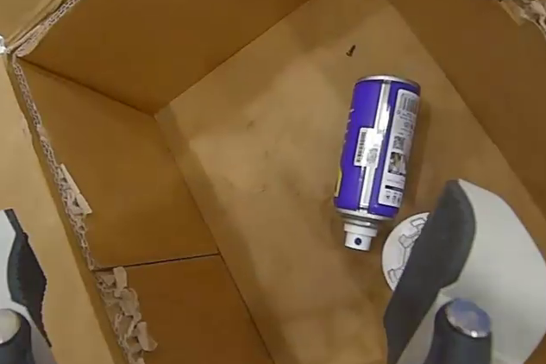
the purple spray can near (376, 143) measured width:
1.7 in
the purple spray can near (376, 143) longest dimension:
4.6 in
